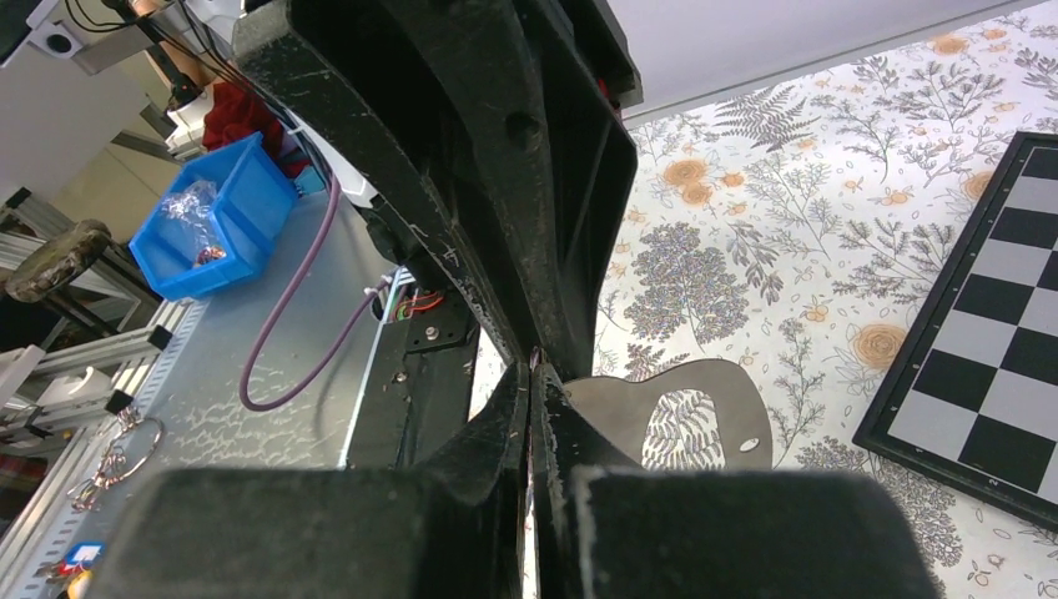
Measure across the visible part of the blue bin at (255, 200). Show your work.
Physical size ≈ 24.7 cm
Edges: (138, 264), (291, 183)
Size in pixels = √((291 - 138)² + (264 - 183)²) = 173 px
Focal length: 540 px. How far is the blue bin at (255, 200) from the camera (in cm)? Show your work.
Distance from the camera = focal length · physical size / size in pixels = 540 · 24.7 / 173 = 77.1 cm
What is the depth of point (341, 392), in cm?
56.4
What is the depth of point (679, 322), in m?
0.467
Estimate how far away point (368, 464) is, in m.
0.489
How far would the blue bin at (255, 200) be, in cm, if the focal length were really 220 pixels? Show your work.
Distance from the camera = focal length · physical size / size in pixels = 220 · 24.7 / 173 = 31.4 cm
